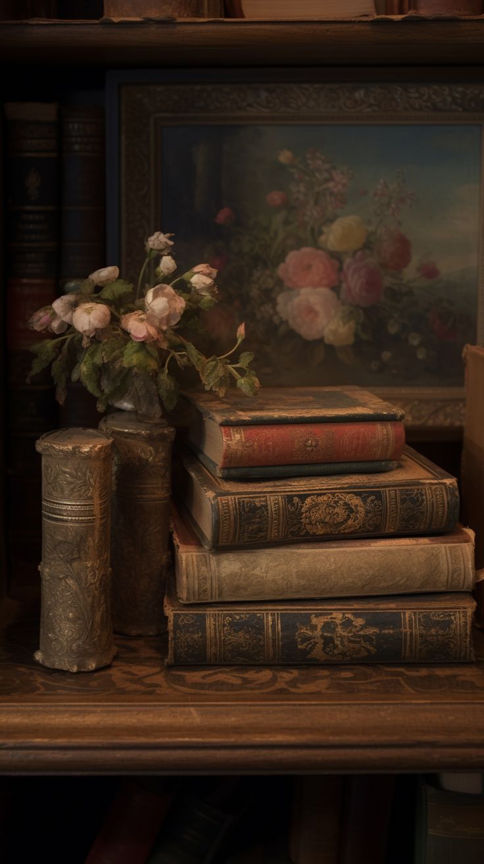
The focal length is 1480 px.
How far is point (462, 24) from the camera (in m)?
1.227
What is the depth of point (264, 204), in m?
1.363
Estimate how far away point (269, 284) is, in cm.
137.4
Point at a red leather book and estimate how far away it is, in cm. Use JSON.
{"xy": [296, 427], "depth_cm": 118.3}
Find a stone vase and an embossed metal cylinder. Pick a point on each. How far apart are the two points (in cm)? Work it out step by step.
Stone vase: at (139, 520), depth ~ 121.8 cm
Embossed metal cylinder: at (75, 549), depth ~ 114.7 cm
Offset across the image ~ 4.8 cm
Depth offset = 121.8 - 114.7 = 7.1 cm
Straight-line distance = sqrt(offset across the image**2 + depth offset**2) = sqrt(4.8**2 + 7.1**2) = 8.6 cm
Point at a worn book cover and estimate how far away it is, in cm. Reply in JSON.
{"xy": [323, 632], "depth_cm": 117.7}
